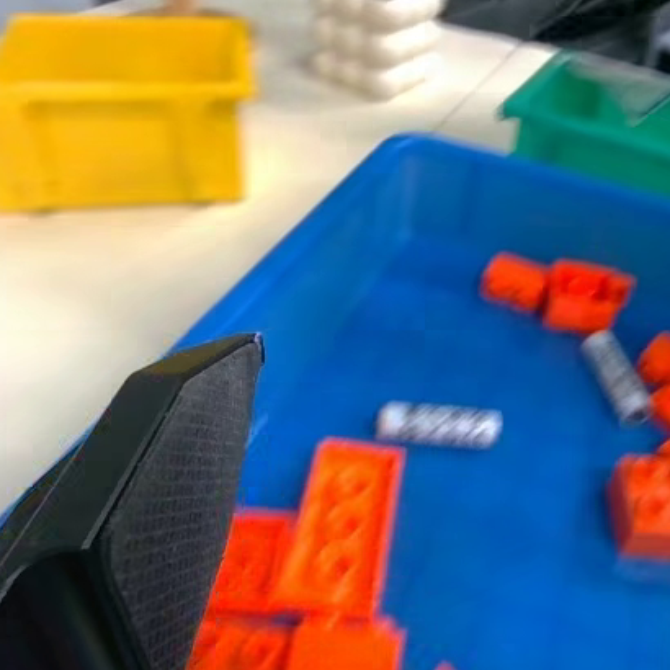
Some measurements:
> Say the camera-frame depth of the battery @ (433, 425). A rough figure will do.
about 25 cm
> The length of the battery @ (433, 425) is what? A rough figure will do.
about 5 cm
